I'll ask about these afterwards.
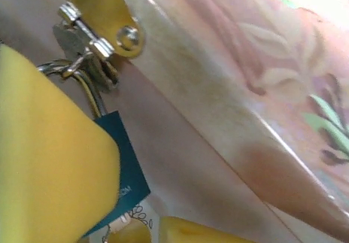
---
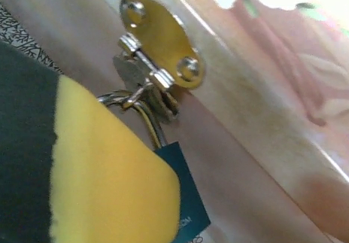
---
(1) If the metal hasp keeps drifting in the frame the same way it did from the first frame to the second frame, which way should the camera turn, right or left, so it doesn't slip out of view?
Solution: right
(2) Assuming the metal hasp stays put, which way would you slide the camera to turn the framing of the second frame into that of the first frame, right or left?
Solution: right
